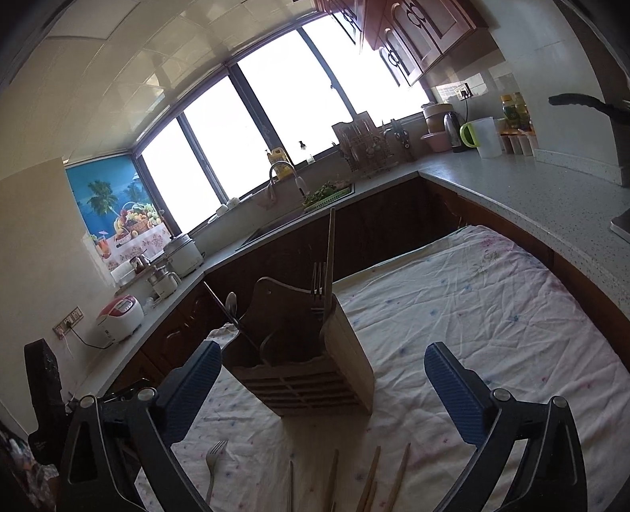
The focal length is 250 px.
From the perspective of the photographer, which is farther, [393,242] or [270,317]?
[393,242]

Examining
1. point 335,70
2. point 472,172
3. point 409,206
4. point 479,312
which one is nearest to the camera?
point 479,312

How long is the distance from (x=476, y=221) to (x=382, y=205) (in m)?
0.616

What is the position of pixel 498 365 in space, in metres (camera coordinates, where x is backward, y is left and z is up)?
(-0.201, -0.210, -0.121)

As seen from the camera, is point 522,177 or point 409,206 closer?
point 522,177

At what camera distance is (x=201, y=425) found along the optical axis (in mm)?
333

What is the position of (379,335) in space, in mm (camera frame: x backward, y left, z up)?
(-361, -100, -123)

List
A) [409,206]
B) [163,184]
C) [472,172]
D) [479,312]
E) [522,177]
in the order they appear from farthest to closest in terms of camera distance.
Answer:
[163,184] > [409,206] > [472,172] > [522,177] > [479,312]

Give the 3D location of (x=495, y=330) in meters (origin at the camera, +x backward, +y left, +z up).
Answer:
(-0.244, -0.233, -0.092)

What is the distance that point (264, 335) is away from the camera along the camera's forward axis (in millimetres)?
299

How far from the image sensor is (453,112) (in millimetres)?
941

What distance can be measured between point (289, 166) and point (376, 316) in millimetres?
1477

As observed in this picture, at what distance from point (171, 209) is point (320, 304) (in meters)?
2.489

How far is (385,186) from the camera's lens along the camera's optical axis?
3.738ft

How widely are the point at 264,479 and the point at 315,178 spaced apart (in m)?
1.696

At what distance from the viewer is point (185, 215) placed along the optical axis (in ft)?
7.195

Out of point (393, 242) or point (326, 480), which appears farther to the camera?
point (393, 242)

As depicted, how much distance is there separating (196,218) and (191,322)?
1274 millimetres

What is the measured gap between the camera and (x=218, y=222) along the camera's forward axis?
198.1cm

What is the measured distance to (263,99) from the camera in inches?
66.63

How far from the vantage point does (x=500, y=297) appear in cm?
28.1

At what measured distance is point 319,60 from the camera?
1485 mm

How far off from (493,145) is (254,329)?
1025 millimetres
